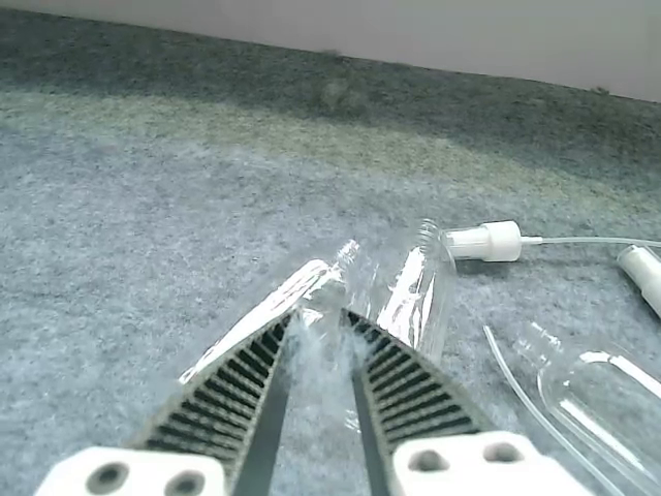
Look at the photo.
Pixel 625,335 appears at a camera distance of 10 inches.
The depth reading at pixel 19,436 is 7 inches.
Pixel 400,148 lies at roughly 14 inches from the camera.
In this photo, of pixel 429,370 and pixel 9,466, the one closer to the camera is pixel 429,370.
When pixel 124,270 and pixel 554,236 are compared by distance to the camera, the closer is pixel 124,270.
